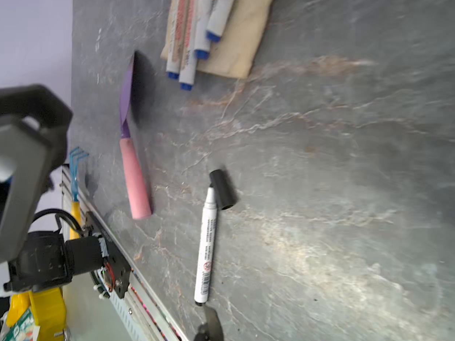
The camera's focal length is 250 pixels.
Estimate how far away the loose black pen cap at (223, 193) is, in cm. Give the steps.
True size ≈ 3.5 cm
Edge pixels: (216, 169), (228, 207)
Size in pixels = √((228 - 216)² + (207 - 169)²) = 40 px
Distance from the camera = focal length × true size / size in pixels = 250 × 3.5 / 40 = 21.9 cm
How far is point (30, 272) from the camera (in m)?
0.36
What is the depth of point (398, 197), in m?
0.14
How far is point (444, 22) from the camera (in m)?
0.12
